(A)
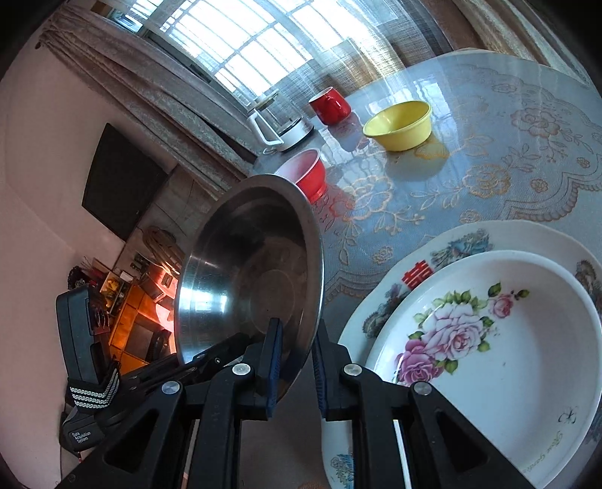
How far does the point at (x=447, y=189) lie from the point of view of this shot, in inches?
7.4 inches.
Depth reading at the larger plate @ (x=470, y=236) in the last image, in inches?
4.5 inches.
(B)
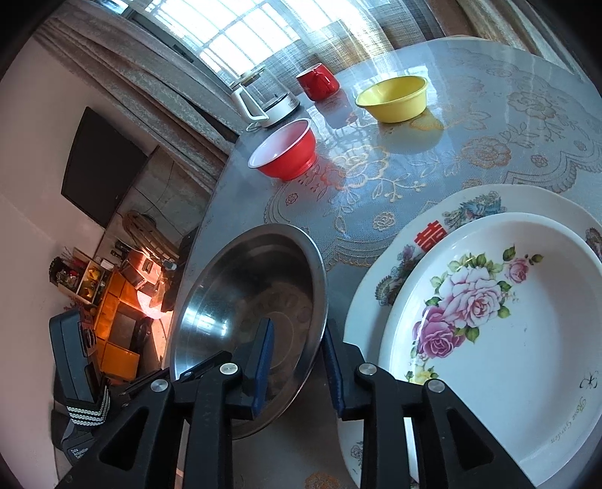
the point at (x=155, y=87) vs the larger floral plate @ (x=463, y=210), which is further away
The point at (x=155, y=87).
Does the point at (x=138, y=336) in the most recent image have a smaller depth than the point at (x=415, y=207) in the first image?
No.
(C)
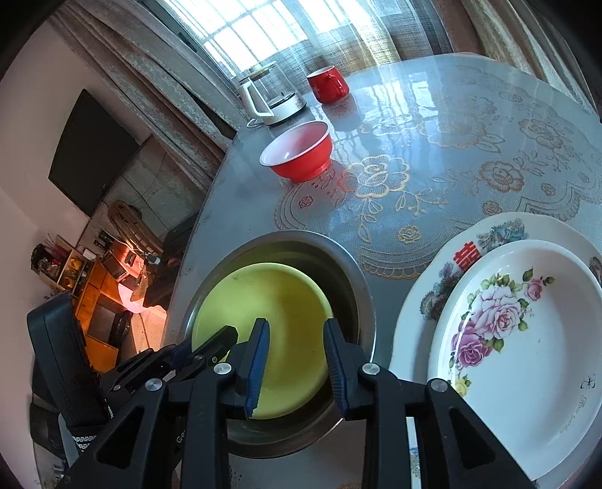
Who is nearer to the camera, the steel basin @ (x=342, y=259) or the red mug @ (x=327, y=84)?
The steel basin.
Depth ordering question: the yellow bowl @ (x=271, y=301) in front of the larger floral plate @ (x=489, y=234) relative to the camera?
No.
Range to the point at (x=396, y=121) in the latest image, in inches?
11.3 inches.
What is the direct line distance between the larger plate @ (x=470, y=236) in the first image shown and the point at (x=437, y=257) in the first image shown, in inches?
1.0 inches.
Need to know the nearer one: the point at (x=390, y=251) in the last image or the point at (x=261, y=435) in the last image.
The point at (x=261, y=435) in the last image.
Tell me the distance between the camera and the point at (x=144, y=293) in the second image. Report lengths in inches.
76.7 inches.
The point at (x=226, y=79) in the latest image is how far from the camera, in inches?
29.1 inches.
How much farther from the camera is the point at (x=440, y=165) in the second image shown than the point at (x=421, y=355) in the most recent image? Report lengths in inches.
2.8 inches.
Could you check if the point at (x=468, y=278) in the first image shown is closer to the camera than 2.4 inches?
No.
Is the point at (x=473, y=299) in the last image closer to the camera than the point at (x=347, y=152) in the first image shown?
Yes.
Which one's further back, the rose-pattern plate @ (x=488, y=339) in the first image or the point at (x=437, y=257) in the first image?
The point at (x=437, y=257) in the first image.
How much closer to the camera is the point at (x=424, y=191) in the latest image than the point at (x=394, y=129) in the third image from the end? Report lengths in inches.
3.7 inches.
